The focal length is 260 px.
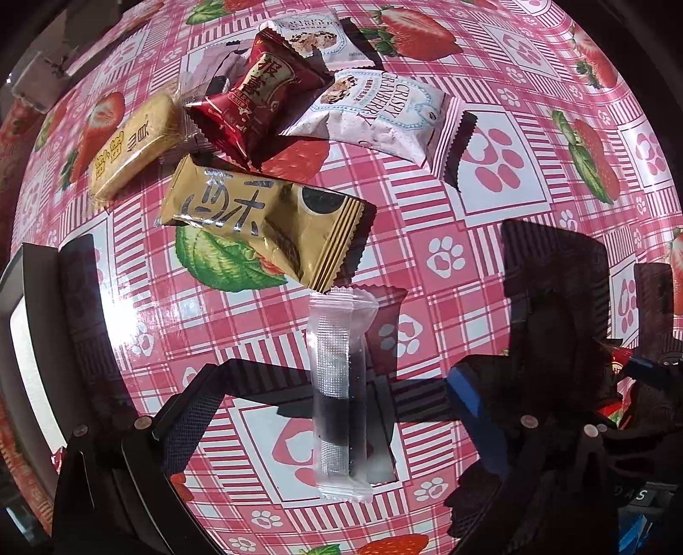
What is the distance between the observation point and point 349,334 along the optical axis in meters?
0.099

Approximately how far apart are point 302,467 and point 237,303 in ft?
0.278

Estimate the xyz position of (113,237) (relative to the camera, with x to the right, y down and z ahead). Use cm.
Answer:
(-12.7, -3.0, 10.8)

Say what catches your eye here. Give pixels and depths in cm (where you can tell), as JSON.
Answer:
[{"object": "counter", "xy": [491, 239], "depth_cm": 10.8}, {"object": "clear-wrapped dark bar", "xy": [340, 397]}]

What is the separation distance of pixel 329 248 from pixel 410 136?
5.7cm

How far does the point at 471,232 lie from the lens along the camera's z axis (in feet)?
0.356

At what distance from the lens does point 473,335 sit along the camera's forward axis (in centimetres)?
10.8

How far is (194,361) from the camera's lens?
10.7cm

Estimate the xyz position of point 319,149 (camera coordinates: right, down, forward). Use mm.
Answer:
(-7, -65, 109)

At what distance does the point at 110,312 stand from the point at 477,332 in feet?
0.631

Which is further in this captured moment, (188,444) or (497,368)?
(497,368)

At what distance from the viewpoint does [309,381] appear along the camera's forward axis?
0.108m

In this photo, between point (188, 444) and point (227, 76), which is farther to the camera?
point (227, 76)

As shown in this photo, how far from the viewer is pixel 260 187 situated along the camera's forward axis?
0.095 metres

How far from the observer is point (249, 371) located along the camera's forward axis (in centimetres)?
10.8

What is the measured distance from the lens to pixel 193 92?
0.299 feet

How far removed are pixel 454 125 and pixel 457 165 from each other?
0.068 ft

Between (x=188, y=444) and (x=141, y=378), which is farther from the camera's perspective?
(x=141, y=378)
